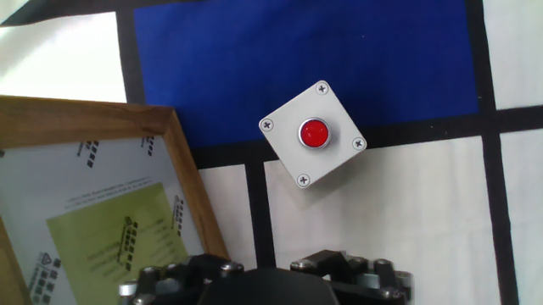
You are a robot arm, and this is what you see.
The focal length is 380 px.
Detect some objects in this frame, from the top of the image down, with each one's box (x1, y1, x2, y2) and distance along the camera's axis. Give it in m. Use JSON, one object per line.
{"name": "white red button box", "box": [259, 80, 367, 188], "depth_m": 0.333}
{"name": "wooden picture frame", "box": [0, 96, 228, 305], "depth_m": 0.230}

